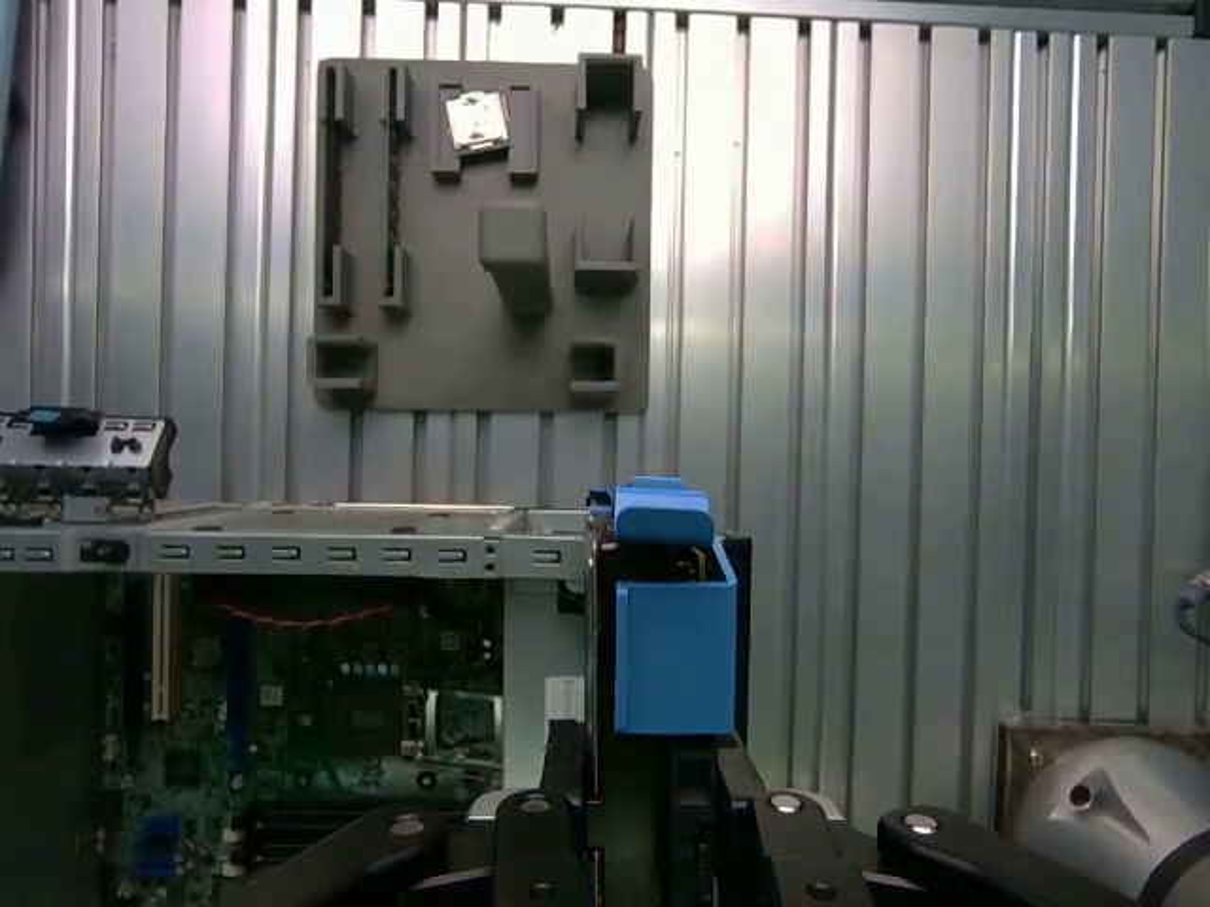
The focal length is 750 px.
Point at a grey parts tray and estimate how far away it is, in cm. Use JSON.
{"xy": [426, 193], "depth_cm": 46.3}
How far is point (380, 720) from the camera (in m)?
0.45
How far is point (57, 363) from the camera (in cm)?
46.0
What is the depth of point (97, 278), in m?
0.46
